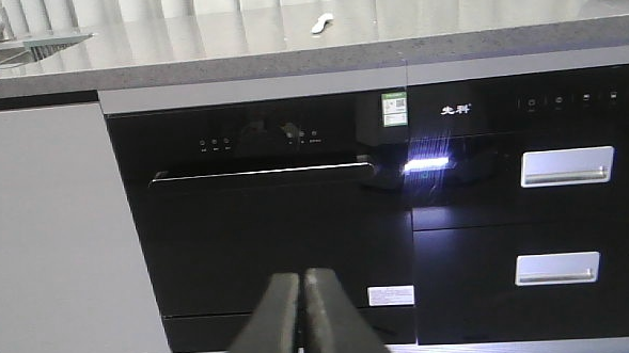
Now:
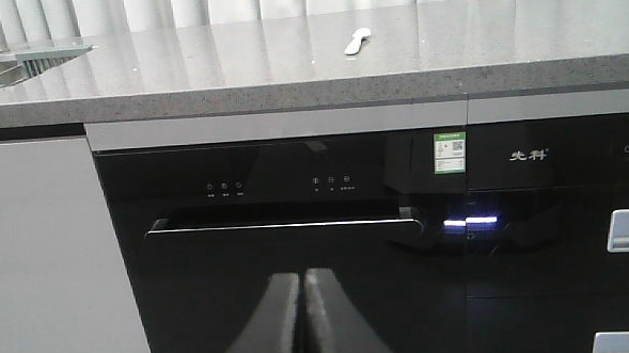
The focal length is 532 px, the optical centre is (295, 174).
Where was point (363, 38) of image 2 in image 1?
[326, 21]
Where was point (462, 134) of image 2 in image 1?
[404, 94]
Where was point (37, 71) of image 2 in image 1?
[43, 55]
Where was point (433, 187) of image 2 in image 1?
[383, 137]
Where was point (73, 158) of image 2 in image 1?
[87, 121]
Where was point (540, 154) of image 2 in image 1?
[465, 108]
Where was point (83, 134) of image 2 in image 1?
[96, 100]
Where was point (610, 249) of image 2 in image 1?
[523, 184]
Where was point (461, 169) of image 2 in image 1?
[404, 122]
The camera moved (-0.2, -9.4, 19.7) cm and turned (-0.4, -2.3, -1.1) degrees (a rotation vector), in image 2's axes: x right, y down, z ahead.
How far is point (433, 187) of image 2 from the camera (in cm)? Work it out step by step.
Same point in image 1: (383, 137)
Lens distortion: small
With the camera's turn undone = (383, 137) rotated by (0.4, 2.3, 1.1) degrees = (406, 135)
Parallax in y = 135 - 187 = -52 px
Pixels from centre = 135 - 174 = -39 px
Depth = (focal length * move down - pixels from centre * move ahead) / parallax = (532 * (-9.4) - (-39) * 19.7) / (-52) = (-5000.8 - (-768.3)) / (-52) = -4232.5 / (-52) = 81.4 cm
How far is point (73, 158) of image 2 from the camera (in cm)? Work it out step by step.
Same point in image 1: (87, 121)
Lens distortion: small
With the camera's turn undone = (87, 121) rotated by (0.4, 2.3, 1.1) degrees = (112, 114)
Parallax in y = 114 - 158 = -44 px
Pixels from centre = 114 - 174 = -60 px
Depth = (focal length * move down - pixels from centre * move ahead) / parallax = (532 * (-9.4) - (-60) * 19.7) / (-44) = (-5000.8 - (-1182)) / (-44) = -3818.8 / (-44) = 86.8 cm
